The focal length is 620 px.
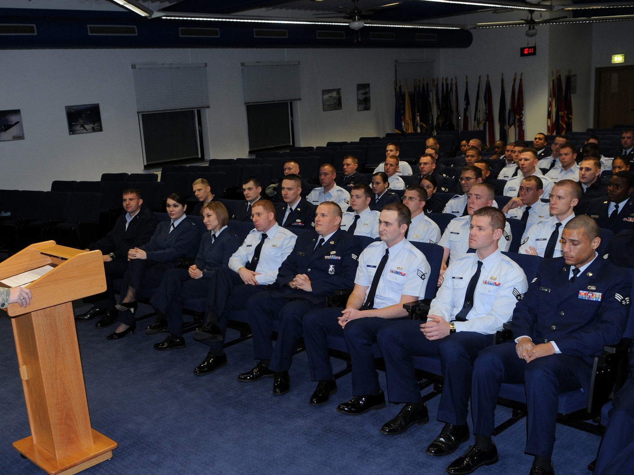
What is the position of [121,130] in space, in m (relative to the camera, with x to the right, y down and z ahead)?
(-3.69, -2.02, 11.61)

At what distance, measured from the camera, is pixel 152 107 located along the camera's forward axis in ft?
39.4

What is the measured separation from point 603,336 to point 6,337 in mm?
4962

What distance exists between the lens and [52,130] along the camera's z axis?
34.7 ft

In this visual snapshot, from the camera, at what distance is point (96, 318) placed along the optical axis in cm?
605

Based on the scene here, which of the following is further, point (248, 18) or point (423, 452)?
point (248, 18)

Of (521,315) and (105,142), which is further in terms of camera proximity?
(105,142)

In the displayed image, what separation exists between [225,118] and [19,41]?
16.3 ft

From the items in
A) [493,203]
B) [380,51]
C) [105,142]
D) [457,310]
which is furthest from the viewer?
[380,51]

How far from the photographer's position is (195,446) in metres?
3.58

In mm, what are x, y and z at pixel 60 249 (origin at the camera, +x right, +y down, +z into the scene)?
(-1469, 71, 3506)

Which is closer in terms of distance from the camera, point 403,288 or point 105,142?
point 403,288

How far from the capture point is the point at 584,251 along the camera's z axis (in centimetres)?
340

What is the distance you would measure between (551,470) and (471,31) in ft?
54.6

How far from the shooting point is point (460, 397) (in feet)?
11.1

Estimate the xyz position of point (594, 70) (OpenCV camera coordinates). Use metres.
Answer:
(7.88, -4.74, 18.33)

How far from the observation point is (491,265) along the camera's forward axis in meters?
3.70

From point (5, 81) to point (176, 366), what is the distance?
7353 millimetres

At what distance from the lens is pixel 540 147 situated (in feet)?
32.5

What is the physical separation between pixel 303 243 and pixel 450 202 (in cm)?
223

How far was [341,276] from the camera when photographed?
4.44m

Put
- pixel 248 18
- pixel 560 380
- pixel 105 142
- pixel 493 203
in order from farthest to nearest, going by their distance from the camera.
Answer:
pixel 105 142
pixel 248 18
pixel 493 203
pixel 560 380

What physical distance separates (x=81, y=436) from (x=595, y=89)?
18.4 metres
